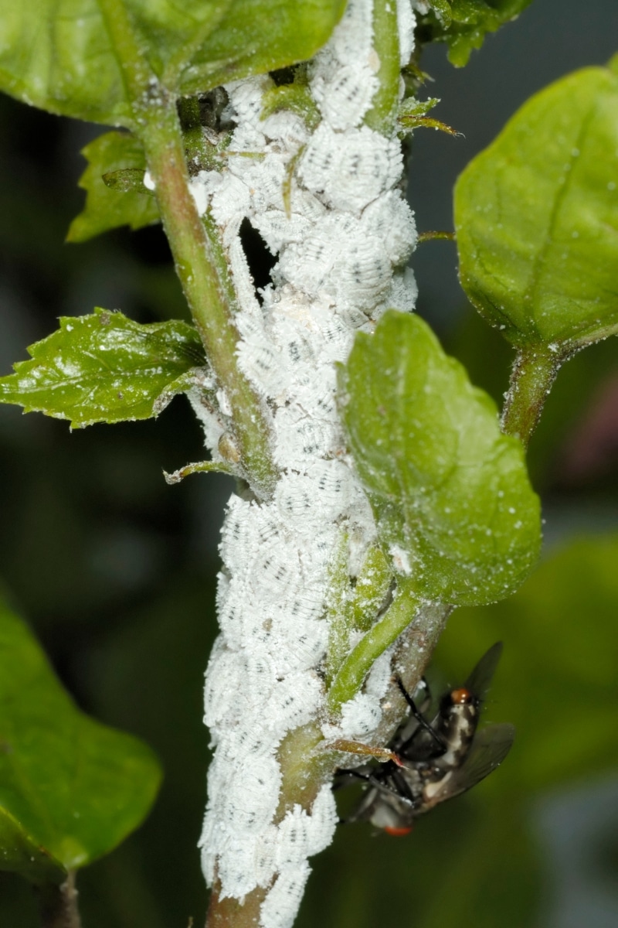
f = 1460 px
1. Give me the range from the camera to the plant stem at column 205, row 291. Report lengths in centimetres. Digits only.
4.7
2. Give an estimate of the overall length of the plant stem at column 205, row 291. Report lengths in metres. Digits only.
0.013
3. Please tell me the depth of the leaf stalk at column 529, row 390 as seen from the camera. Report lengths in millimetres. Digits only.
50
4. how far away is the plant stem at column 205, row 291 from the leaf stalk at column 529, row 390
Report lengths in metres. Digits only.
0.012
